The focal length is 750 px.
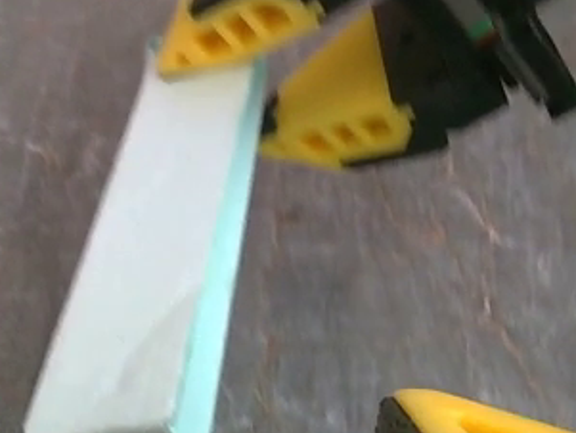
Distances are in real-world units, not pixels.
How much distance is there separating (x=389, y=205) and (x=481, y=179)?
0.051m

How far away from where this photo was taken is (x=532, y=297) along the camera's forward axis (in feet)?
1.105

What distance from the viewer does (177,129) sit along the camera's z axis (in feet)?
0.721

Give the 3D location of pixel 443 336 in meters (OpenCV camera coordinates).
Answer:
(0.061, 0.047, 0.318)

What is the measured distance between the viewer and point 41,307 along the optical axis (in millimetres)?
301

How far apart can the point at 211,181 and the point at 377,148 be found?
2.60 inches

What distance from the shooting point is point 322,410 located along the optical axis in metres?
0.290

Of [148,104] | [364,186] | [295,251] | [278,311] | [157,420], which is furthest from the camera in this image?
[364,186]

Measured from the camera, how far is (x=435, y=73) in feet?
0.733

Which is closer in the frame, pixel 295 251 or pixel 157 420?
pixel 157 420

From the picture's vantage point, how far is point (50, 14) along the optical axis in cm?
43.4

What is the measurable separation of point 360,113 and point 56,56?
23.7cm

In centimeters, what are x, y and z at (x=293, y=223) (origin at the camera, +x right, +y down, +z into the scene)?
(0.2, 0.3, 34.8)

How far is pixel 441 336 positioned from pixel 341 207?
0.244 ft

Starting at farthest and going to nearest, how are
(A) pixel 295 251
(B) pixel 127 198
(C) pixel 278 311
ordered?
(A) pixel 295 251
(C) pixel 278 311
(B) pixel 127 198

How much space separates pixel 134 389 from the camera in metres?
0.159

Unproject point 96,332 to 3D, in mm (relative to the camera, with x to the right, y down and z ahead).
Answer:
(-44, 27, 173)

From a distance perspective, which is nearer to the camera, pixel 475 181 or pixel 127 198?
pixel 127 198

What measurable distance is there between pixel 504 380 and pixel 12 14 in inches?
13.04

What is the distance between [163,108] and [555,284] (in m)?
0.200

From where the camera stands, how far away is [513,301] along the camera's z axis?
334mm

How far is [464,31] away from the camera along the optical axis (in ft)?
0.670

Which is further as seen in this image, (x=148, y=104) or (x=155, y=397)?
(x=148, y=104)
